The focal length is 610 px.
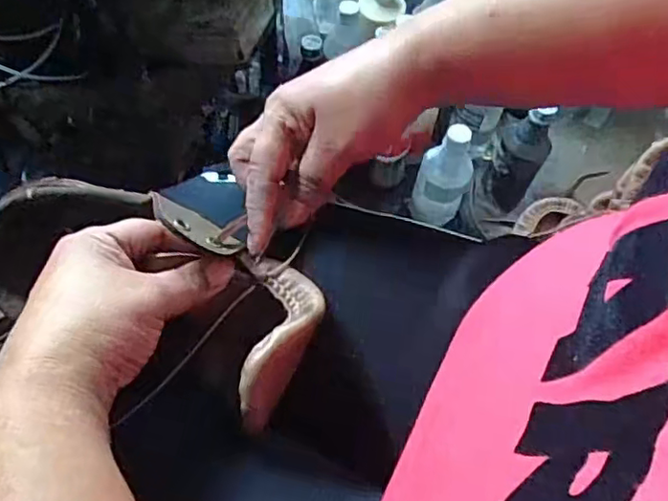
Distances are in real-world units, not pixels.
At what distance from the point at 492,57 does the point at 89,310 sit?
0.747ft

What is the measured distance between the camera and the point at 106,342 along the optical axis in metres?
0.246

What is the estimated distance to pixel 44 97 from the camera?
0.611 metres

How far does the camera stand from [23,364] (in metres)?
0.227

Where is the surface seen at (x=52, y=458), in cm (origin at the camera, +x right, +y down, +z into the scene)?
(-9.4, 6.9, 20.4)

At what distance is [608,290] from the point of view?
0.620 feet

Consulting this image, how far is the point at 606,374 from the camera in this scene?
0.578 feet

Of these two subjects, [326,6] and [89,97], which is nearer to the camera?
[89,97]

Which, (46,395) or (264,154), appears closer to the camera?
(46,395)

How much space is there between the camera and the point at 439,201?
0.819 metres

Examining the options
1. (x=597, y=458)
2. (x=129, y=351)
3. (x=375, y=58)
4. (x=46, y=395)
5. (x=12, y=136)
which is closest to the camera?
(x=597, y=458)

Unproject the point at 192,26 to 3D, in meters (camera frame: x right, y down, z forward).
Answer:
(-0.139, -0.221, 0.601)

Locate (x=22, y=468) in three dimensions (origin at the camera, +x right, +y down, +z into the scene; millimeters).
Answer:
(-102, 71, 199)

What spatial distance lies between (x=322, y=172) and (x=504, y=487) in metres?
0.201

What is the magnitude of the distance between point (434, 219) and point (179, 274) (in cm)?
62.1

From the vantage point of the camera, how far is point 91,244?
28.2 centimetres

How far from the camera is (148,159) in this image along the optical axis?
2.680 feet

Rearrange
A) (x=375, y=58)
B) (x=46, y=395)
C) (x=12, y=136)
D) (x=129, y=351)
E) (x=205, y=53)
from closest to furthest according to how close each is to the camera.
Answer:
(x=46, y=395) → (x=129, y=351) → (x=375, y=58) → (x=205, y=53) → (x=12, y=136)

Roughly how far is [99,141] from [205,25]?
0.897ft

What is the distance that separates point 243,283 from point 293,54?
2.265 feet

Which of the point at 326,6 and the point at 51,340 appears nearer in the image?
the point at 51,340

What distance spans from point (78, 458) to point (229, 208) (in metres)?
0.226

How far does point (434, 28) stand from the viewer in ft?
1.032
